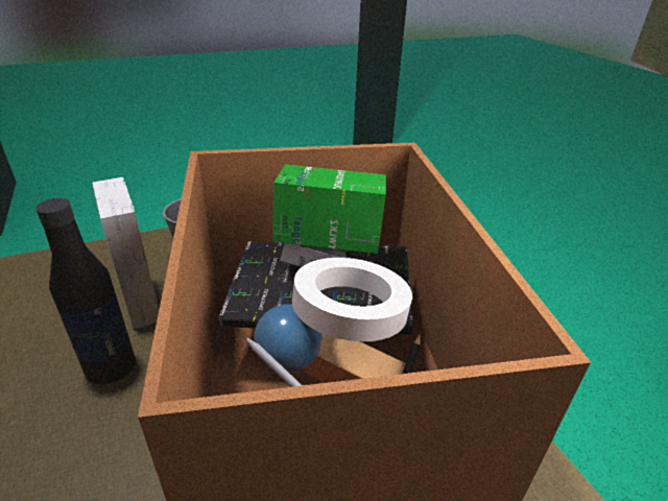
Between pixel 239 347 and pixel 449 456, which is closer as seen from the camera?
pixel 449 456

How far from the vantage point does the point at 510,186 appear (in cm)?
239.6

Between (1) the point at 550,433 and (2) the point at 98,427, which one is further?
(2) the point at 98,427

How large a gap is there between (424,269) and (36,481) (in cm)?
49.0

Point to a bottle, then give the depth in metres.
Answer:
(85, 297), 0.496 metres

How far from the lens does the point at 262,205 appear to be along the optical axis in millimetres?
655

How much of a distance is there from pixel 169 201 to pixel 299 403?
80.07 inches

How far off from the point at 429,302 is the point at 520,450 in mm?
253

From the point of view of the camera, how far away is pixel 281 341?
0.430 metres

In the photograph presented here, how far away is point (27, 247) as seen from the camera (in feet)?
6.033

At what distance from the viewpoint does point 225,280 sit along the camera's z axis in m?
0.718

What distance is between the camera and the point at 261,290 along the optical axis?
0.569m

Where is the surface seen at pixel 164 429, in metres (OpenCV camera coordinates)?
(-0.105, 0.111, 0.291)

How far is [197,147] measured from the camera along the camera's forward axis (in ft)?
8.827

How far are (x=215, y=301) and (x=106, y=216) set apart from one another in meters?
0.200

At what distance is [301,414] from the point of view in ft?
1.003

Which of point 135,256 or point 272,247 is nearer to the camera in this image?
point 135,256

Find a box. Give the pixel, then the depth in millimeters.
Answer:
[126, 251], 579 millimeters

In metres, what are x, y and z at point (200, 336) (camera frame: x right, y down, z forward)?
(-0.144, 0.093, 0.507)
